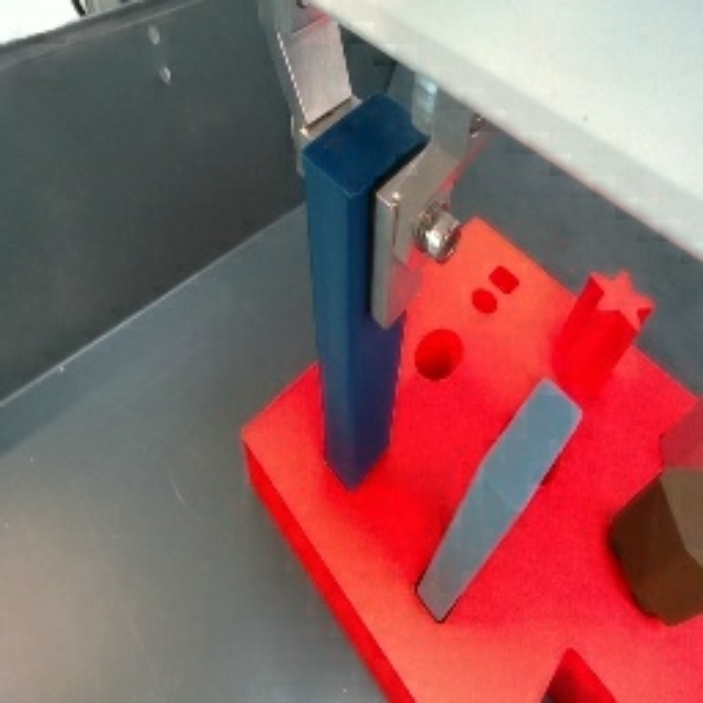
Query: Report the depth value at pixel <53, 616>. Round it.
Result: 0.24 meters.
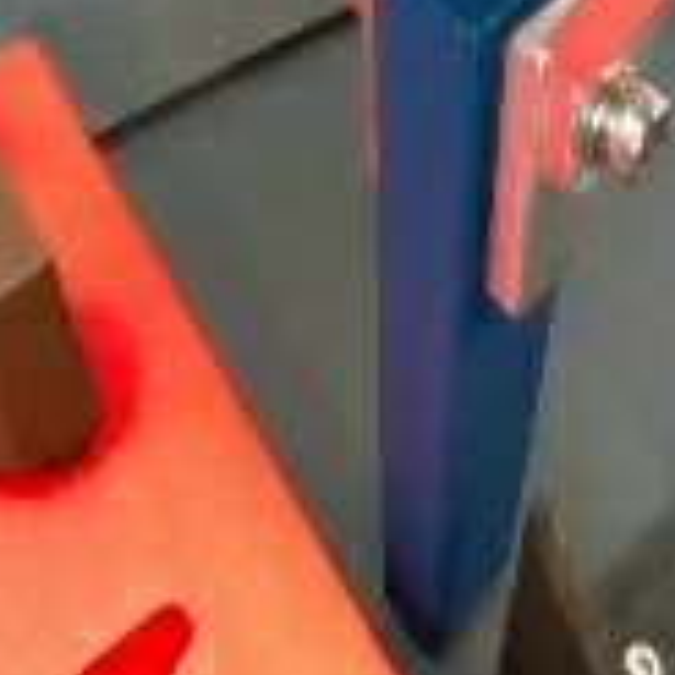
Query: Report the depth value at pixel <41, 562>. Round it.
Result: 0.20 meters.
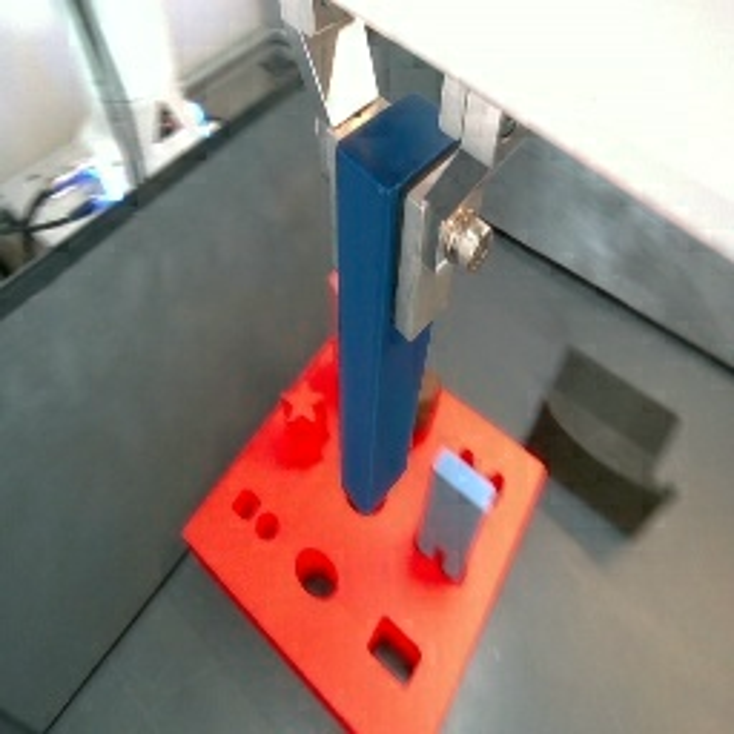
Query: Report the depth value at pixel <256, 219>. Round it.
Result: 0.47 meters.
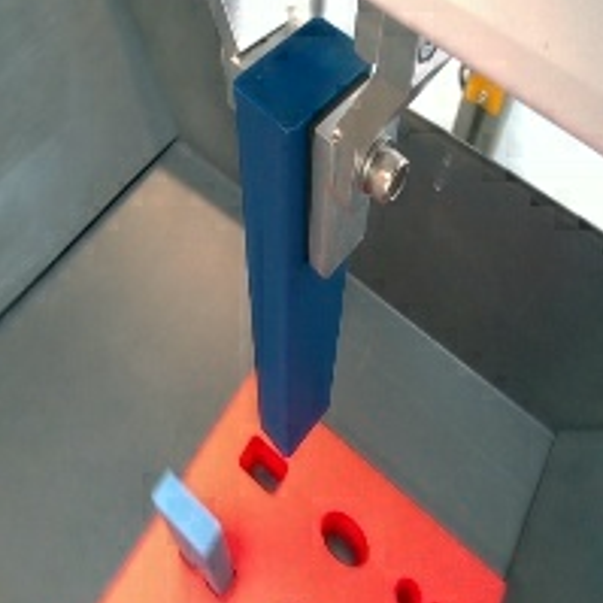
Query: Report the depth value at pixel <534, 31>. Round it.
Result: 0.06 meters.
